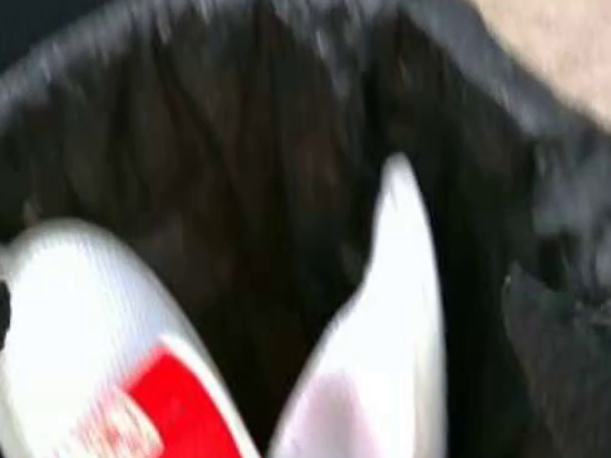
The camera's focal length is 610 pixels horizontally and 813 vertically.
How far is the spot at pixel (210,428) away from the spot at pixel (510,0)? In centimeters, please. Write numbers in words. One hundred three centimetres.
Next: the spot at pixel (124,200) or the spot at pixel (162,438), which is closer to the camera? The spot at pixel (162,438).
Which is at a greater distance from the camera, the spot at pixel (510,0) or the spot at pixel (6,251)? The spot at pixel (510,0).
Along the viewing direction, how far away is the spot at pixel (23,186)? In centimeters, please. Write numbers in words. Twenty-four centimetres.
